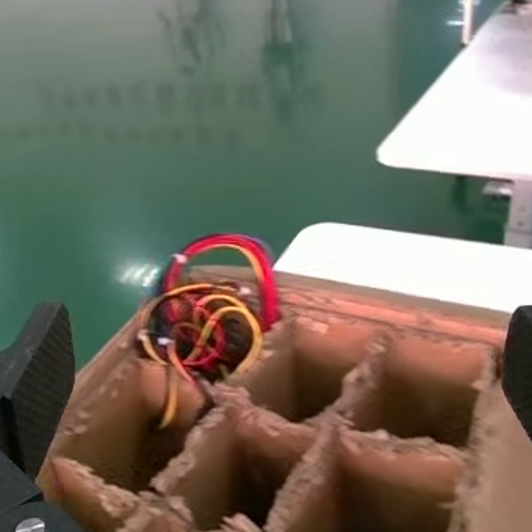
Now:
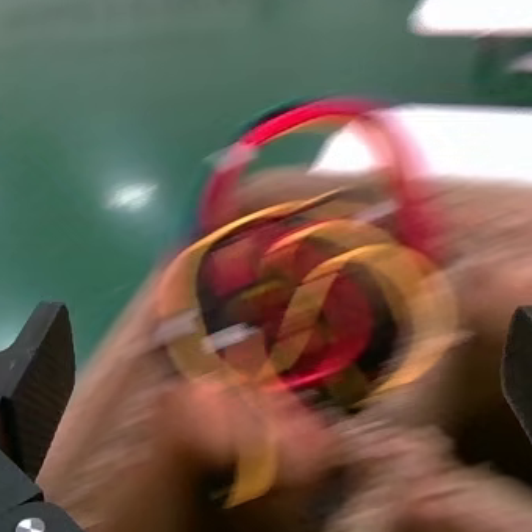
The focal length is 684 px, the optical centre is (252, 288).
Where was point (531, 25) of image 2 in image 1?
[461, 171]
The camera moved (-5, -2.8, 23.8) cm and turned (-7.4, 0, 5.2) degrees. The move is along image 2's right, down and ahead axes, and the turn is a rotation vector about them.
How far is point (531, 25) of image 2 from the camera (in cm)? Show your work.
Same point in image 1: (461, 171)
Lens distortion: small
With the camera's turn undone = (461, 171) rotated by (7.4, 0, -5.2) degrees = (452, 58)
Shift in x = 452 − 531 = -79 px
Pixels from centre = 452 − 252 = 200 px
Depth = (focal length × move right − pixels from centre × move ahead) ÷ shift = (684 × (-5) − 200 × 23.8) ÷ (-79) = (-3420 − 4760) ÷ (-79) = -8180 ÷ (-79) = 103.5 cm
